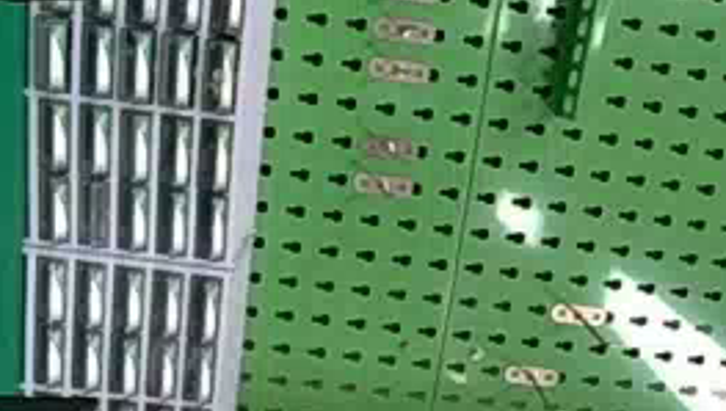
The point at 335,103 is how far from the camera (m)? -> 0.771 metres
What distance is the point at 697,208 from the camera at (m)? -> 0.800 metres
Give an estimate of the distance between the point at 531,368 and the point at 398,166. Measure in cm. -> 35.1 centimetres
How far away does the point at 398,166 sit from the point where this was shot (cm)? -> 78.8 centimetres
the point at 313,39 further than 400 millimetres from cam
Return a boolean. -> true
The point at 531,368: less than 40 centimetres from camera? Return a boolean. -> false
